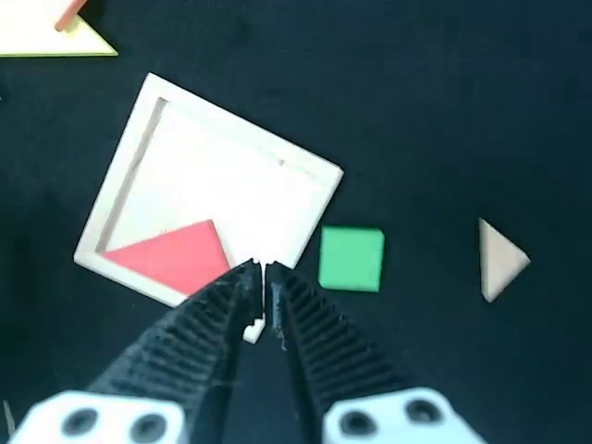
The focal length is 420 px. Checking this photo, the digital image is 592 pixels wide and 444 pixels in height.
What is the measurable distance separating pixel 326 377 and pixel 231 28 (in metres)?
0.211

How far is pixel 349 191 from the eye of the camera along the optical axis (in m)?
0.256

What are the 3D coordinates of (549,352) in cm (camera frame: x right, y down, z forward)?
(17.0, 9.0, 27.6)

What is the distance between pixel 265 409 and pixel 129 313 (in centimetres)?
10.9

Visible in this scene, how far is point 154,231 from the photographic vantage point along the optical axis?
257 millimetres

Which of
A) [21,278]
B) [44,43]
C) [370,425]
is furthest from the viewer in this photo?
[21,278]

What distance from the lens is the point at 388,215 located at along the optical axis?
259 mm

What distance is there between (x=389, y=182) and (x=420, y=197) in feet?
0.069

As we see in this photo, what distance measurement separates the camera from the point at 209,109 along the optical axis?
0.799 ft

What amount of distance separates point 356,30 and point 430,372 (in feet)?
0.716

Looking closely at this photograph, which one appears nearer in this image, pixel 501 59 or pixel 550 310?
pixel 501 59

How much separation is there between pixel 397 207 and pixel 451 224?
1.41 inches

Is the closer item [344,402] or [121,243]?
[344,402]

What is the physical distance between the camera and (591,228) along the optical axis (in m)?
0.264

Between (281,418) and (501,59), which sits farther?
(281,418)

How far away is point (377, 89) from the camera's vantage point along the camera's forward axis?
246 mm

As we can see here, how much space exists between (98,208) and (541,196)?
0.269 meters

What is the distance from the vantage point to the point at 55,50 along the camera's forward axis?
233mm

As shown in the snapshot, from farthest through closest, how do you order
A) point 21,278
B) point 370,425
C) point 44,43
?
point 21,278, point 44,43, point 370,425

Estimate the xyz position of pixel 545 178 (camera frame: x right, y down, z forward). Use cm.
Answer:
(15.5, -2.2, 25.7)

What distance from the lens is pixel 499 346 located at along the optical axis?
27.5 cm

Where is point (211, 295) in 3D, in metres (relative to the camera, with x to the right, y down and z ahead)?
(-0.021, 0.021, 0.111)

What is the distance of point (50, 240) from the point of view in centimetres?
25.8
